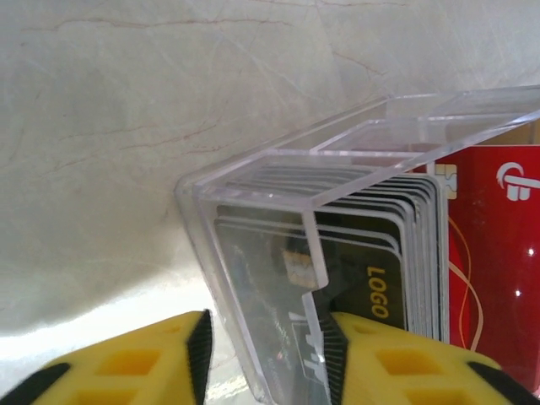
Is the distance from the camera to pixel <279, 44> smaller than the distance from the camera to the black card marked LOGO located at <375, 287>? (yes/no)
no

